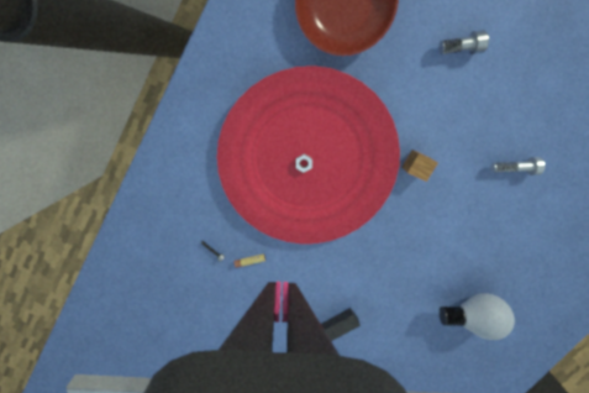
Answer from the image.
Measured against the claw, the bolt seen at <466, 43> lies right.
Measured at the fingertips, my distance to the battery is 33.1 centimeters.
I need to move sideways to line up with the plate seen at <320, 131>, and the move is 4.0 centimeters right.
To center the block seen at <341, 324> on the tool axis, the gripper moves 7.9 centimeters right and 23.9 centimeters down.
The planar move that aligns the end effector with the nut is 1.9 centimeters right and 0.2 centimeters up.
